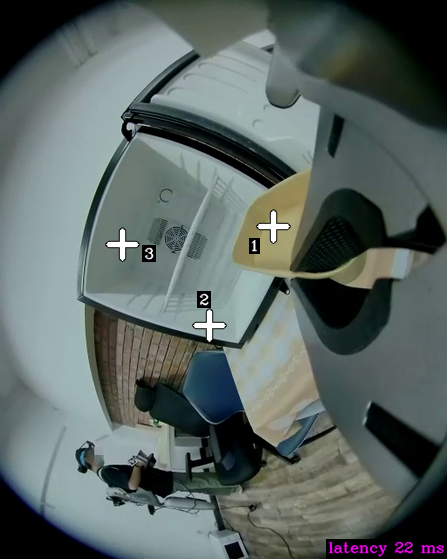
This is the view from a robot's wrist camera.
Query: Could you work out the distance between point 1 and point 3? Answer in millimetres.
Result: 401 millimetres
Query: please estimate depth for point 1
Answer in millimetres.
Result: 183 millimetres
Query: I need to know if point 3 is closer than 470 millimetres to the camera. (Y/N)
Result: Y
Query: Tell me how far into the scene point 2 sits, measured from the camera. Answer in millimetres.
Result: 371 millimetres
